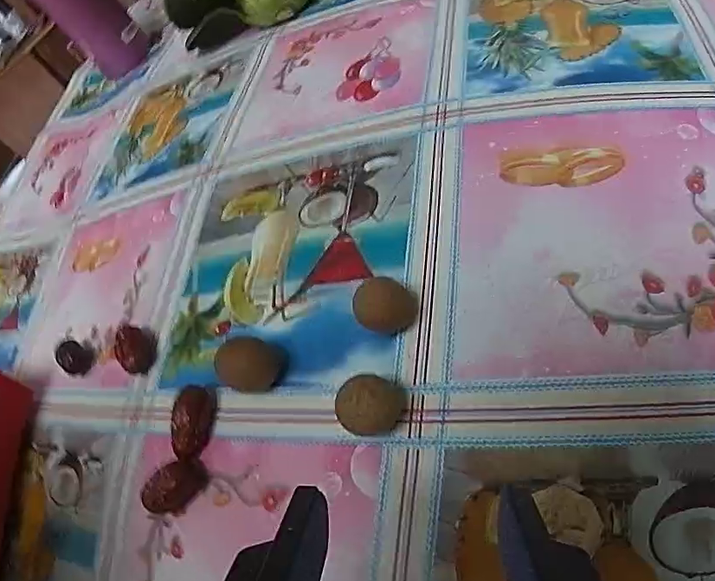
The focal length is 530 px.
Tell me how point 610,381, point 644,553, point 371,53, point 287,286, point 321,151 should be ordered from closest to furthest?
point 644,553, point 610,381, point 287,286, point 321,151, point 371,53

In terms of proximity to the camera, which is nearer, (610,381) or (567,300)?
(610,381)

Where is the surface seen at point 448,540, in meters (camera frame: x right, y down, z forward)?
(0.029, 0.080, 0.156)

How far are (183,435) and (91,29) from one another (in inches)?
17.82

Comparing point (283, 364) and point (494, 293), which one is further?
point (283, 364)

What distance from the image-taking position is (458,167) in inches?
9.13

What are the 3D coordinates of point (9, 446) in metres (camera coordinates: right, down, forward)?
(-0.208, 0.082, 0.257)

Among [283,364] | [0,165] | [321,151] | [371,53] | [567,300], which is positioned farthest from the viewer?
[0,165]

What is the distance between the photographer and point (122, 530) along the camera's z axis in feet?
0.694

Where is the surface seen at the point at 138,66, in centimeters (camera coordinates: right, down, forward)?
(-23.0, -23.8, 48.9)

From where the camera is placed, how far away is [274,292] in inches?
9.50

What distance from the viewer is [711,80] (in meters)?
0.203

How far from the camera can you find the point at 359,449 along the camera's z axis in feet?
0.609

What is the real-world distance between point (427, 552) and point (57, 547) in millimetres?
200

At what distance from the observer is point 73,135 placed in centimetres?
47.0

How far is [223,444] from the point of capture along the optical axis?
21.1cm

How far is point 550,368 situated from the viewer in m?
0.172

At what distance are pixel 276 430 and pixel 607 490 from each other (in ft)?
0.411

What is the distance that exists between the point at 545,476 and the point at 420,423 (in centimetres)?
4.8

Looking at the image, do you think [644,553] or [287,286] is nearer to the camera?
[644,553]

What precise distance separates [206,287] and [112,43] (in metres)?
0.373

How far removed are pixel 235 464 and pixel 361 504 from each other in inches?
2.35

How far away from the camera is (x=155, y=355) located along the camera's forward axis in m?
0.257
